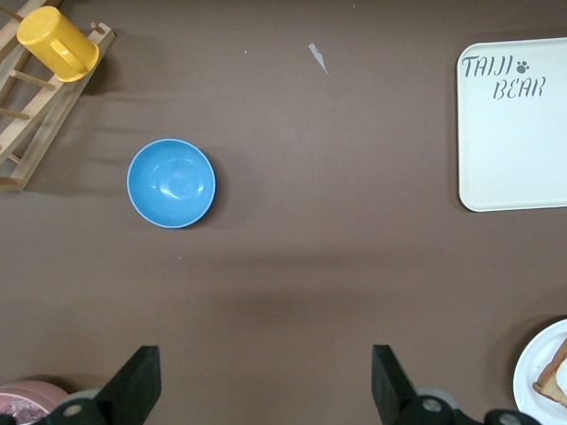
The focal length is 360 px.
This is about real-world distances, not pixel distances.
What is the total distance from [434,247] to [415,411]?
21.11 inches

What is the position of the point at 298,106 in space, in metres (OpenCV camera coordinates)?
(0.025, -0.172, 0.581)

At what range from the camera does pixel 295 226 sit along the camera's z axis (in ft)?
1.959

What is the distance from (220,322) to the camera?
61.4 cm

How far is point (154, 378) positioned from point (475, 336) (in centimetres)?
61.2

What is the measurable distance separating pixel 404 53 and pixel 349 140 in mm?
162

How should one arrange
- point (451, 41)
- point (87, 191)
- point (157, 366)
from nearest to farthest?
1. point (157, 366)
2. point (451, 41)
3. point (87, 191)

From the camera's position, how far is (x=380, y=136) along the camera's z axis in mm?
581

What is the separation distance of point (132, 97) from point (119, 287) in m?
0.319

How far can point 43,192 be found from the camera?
0.607m

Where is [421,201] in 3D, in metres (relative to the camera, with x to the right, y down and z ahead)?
(0.227, -0.018, 0.586)

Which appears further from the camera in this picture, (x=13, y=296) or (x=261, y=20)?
(x=13, y=296)

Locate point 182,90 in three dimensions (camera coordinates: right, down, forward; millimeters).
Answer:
(-163, -198, 585)

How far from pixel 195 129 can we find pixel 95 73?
185 millimetres

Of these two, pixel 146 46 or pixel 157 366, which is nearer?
pixel 157 366

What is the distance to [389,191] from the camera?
587 mm

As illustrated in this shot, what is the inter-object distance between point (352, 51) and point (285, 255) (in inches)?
13.65

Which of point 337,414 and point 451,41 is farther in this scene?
point 337,414

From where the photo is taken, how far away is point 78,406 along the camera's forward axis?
0.344 ft

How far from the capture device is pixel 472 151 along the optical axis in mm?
575

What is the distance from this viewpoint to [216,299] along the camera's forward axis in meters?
0.611

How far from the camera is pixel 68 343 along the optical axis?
62.7 centimetres

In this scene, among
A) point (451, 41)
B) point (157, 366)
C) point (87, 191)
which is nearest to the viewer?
point (157, 366)
